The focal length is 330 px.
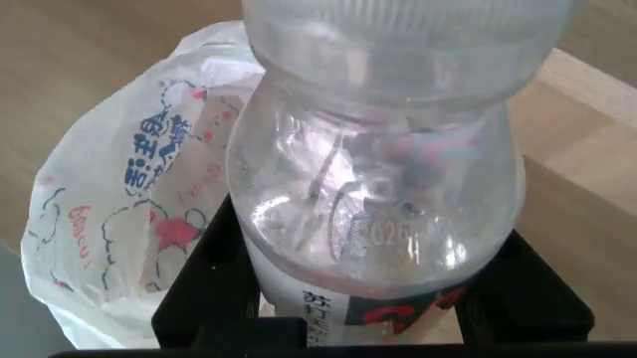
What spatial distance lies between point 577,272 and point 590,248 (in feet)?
0.17

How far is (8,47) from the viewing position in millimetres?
437

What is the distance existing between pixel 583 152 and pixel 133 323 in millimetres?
571

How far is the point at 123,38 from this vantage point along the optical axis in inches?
18.46

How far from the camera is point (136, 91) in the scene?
276 mm

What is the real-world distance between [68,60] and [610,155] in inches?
29.85

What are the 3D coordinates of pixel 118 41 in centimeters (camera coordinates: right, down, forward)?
(-28.8, -19.5, 46.5)

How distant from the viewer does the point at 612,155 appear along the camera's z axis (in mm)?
429

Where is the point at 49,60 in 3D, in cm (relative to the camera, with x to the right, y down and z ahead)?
(-36.8, -15.8, 43.9)

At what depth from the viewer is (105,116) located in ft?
0.87

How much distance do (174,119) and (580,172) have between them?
562 millimetres

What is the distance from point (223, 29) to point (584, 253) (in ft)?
1.89

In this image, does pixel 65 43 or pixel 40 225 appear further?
pixel 65 43

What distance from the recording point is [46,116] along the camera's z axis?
410mm

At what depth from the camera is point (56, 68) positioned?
43.7 cm

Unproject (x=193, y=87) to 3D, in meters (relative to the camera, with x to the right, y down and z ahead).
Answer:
(-0.118, -0.085, 0.308)

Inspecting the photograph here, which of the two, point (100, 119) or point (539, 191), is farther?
point (539, 191)

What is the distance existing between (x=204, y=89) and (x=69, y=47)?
0.960 ft

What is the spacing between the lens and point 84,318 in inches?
8.67

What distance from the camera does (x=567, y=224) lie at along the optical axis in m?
0.48
